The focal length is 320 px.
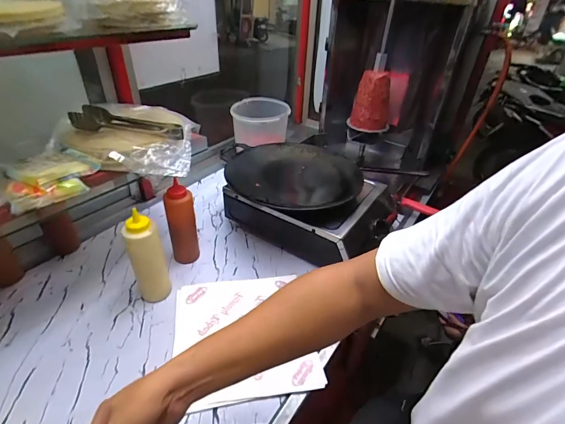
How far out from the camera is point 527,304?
0.232 metres

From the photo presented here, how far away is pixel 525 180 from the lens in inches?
10.19

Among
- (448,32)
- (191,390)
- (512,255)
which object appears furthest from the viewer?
(448,32)

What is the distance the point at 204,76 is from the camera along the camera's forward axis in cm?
98.2

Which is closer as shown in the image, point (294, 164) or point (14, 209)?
point (14, 209)

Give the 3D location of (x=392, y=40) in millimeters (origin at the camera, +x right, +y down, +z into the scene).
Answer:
(294, -456, 859)

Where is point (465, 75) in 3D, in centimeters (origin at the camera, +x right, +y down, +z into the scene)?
(53.3, -39.7, 94.0)

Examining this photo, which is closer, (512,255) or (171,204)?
(512,255)

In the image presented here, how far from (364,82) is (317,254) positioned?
1.692ft

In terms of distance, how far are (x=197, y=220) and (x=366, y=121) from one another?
1.867 feet

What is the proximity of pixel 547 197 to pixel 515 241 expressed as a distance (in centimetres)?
3.8

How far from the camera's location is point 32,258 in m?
0.741

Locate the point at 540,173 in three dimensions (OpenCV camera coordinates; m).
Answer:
(0.200, -0.030, 0.250)

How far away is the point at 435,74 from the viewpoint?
983mm

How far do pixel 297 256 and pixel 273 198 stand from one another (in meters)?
0.157

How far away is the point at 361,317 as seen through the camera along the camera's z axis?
1.317 ft

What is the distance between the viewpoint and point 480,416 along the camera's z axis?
0.253m

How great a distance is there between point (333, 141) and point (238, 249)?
61.2 centimetres

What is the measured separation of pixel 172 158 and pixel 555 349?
564 mm

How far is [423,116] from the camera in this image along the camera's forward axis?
42.17 inches

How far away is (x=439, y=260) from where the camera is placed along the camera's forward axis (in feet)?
1.028

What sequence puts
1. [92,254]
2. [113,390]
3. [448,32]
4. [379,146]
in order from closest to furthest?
[113,390]
[92,254]
[448,32]
[379,146]

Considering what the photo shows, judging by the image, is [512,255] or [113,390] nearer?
[512,255]
